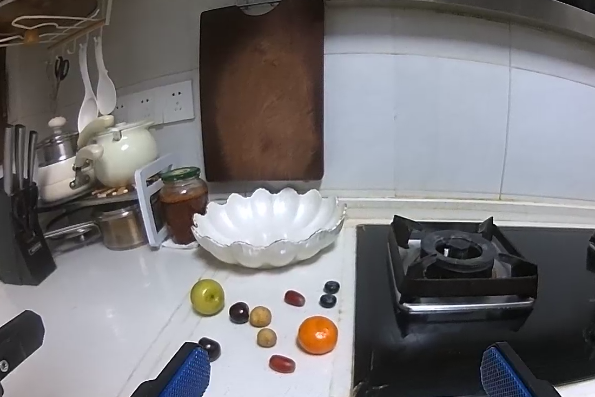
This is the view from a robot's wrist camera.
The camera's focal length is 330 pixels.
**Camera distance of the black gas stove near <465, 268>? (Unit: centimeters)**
44.4

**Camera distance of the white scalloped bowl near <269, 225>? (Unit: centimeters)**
67.7

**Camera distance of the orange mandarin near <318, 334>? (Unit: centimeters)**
35.1

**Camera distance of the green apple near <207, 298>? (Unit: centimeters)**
40.5

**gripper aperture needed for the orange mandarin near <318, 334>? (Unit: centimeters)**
4.5

